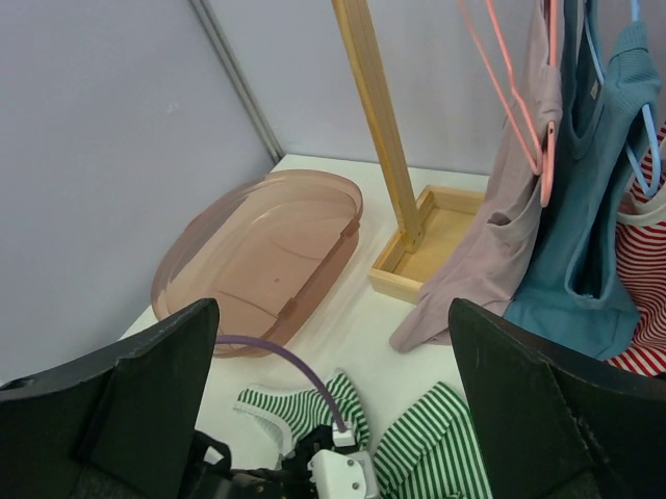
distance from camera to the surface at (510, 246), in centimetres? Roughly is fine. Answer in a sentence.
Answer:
Measured from the camera, the surface at (510, 246) is 49 cm away.
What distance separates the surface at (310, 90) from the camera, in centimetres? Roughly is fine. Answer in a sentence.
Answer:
The distance from the camera to the surface at (310, 90) is 92 cm.
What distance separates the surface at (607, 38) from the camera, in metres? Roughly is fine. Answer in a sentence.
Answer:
From the viewpoint of this photo, the surface at (607, 38) is 0.55 m away.
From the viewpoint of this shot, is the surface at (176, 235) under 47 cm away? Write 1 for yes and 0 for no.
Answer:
0
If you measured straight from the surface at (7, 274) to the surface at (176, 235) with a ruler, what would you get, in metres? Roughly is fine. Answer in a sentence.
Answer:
Between the surface at (7, 274) and the surface at (176, 235), the distance is 0.34 m.
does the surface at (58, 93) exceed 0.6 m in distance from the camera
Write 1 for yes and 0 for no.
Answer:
1
